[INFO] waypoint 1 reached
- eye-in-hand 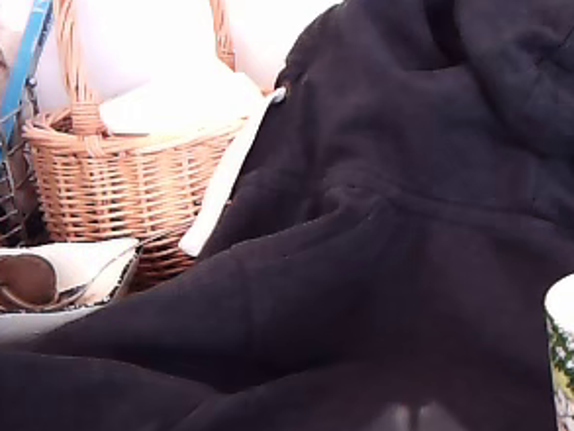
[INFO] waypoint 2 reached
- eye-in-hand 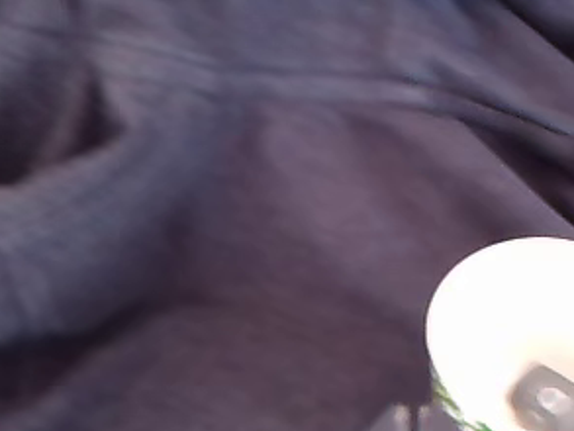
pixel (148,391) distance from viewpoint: 0.37m
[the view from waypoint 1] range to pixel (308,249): 0.49m
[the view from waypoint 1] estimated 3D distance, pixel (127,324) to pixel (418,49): 0.25m
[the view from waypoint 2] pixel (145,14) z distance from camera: 0.37m
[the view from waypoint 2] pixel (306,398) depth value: 0.36m
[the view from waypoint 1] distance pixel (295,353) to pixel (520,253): 0.15m
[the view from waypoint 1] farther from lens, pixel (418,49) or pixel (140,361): pixel (418,49)
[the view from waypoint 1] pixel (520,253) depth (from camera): 0.52m
